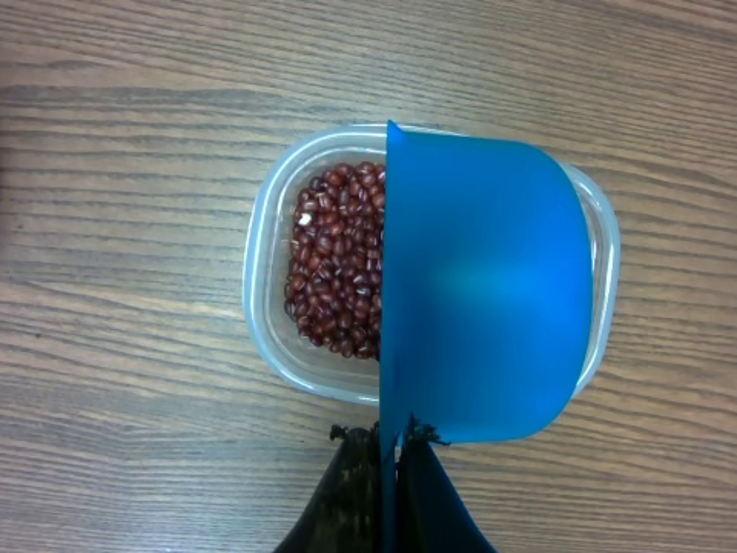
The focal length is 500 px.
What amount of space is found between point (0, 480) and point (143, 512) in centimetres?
7.7

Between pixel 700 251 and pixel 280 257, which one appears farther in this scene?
pixel 700 251

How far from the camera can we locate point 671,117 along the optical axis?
0.283 metres

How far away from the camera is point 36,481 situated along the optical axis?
28.2 centimetres

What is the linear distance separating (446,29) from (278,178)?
0.474 feet

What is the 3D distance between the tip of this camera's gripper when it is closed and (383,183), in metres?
0.154

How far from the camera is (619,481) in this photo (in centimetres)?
29.7

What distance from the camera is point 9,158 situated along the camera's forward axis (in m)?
0.270

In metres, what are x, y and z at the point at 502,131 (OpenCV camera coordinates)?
(0.077, -0.083, 0.280)

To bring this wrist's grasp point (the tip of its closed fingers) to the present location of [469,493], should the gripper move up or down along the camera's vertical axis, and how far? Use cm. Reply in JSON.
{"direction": "down", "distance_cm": 9.5}

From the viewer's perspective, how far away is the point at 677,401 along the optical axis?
295 mm

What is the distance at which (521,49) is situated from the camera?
0.277 meters

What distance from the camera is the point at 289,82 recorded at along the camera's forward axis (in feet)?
0.895

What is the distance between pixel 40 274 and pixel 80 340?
1.60 inches

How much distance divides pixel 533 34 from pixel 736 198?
15.9cm

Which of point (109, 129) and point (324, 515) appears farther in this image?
point (109, 129)

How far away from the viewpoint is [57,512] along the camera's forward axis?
0.930ft

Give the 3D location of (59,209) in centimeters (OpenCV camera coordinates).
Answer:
(-16.3, -3.5, 27.3)

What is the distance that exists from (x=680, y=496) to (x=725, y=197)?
189mm

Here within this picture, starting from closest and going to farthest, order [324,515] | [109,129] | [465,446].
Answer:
1. [324,515]
2. [109,129]
3. [465,446]

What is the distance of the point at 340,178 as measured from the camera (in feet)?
0.754

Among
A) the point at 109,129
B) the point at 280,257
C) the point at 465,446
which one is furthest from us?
the point at 465,446

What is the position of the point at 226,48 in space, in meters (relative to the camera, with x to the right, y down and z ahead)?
(-0.076, -0.122, 0.270)

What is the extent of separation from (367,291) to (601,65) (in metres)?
0.193

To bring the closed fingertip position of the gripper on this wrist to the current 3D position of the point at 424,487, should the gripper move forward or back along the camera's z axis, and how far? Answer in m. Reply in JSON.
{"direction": "back", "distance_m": 0.027}

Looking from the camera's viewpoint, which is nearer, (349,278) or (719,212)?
(349,278)

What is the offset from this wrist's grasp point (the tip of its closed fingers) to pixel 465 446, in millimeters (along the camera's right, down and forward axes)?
(53, 66, 197)
